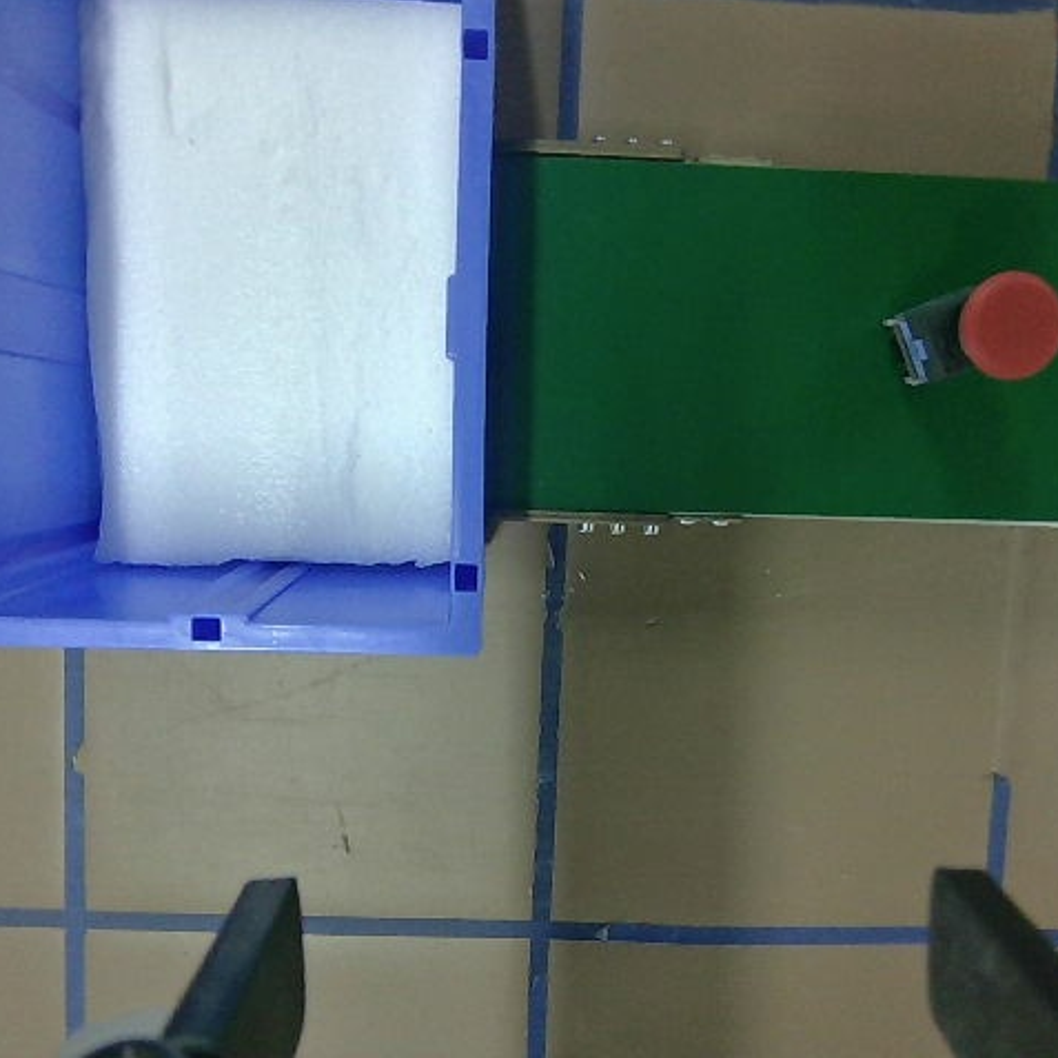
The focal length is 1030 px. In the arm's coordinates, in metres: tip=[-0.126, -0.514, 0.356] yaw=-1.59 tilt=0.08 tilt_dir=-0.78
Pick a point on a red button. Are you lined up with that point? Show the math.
Red button: pixel (1012, 320)
Where the gripper would land: (521, 603)
Offset right in the picture ≈ 0.185 m
Offset up in the picture ≈ 0.119 m
Picture right, in the arm's axes = (cos(yaw), sin(yaw)) = (cos(-1.59), sin(-1.59)) = (-0.019, -1.000)
Picture up, in the arm's axes = (-sin(yaw), cos(yaw)) = (1.000, -0.019)
Move = offset right × picture right + offset up × picture up = 0.185 × (-0.019, -1.000) + 0.119 × (1.000, -0.019) = (0.115, -0.187) m
Goal = tip + move = (-0.126, -0.514) + (0.115, -0.187) = (-0.011, -0.701) m
Length of the move = √(0.115² + (-0.187)²) = 0.220 m
Lined up (within 0.02 m)? 0.220 ≥ 0.02, so no
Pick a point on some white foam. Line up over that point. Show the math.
White foam: pixel (271, 136)
Where the gripper would land: (521, 603)
Offset right in the picture ≈ -0.107 m
Offset up in the picture ≈ 0.220 m
Picture right, in the arm's axes = (cos(yaw), sin(yaw)) = (cos(-1.59), sin(-1.59)) = (-0.019, -1.000)
Picture up, in the arm's axes = (-sin(yaw), cos(yaw)) = (1.000, -0.019)
Move = offset right × picture right + offset up × picture up = -0.107 × (-0.019, -1.000) + 0.220 × (1.000, -0.019) = (0.222, 0.103) m
Goal = tip + move = (-0.126, -0.514) + (0.222, 0.103) = (0.096, -0.411) m
Length of the move = √(0.222² + 0.103²) = 0.245 m
Lined up before moving (within 0.02 m)? 0.245 ≥ 0.02, so no
